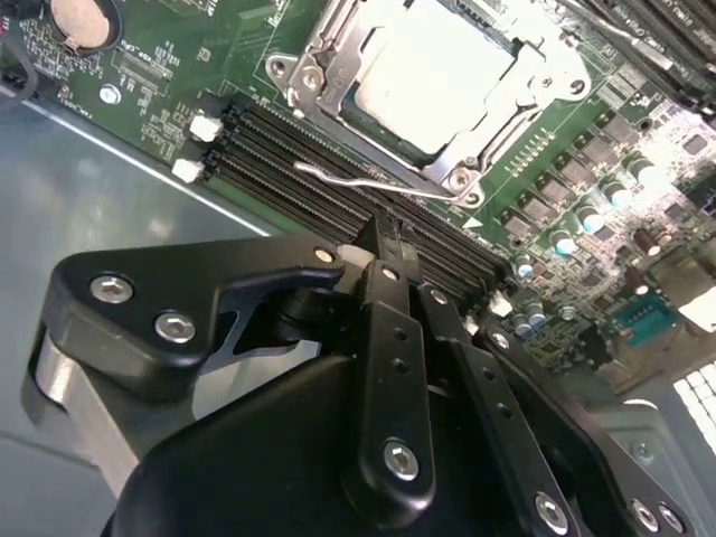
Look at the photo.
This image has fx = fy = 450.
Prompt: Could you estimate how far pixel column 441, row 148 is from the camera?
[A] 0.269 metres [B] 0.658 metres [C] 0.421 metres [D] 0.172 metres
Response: D

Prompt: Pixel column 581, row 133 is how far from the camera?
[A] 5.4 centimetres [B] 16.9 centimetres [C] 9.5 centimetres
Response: B

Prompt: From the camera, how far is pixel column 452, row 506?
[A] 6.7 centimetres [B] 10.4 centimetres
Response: A

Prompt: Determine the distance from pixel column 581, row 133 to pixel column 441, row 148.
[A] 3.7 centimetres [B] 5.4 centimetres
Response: B

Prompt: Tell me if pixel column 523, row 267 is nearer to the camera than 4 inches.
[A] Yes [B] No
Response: B

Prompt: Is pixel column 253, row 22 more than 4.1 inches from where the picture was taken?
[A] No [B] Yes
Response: B

